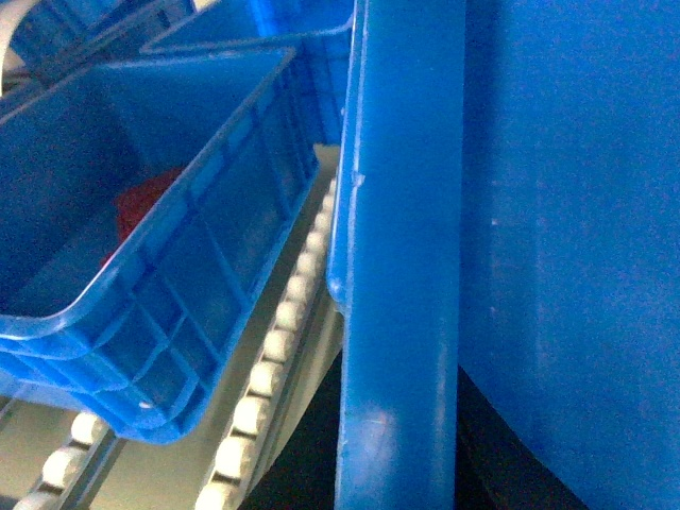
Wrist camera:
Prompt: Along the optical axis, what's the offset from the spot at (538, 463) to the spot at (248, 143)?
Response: 0.358 m

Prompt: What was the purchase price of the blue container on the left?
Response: The photo cannot show this.

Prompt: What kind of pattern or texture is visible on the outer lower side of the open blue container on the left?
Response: Raised ribs or ridges

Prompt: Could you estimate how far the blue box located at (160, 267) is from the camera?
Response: 0.302 m

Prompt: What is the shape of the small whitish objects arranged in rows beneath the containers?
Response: Rounded, like small wheels

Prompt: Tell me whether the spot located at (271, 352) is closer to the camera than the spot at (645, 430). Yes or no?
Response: no

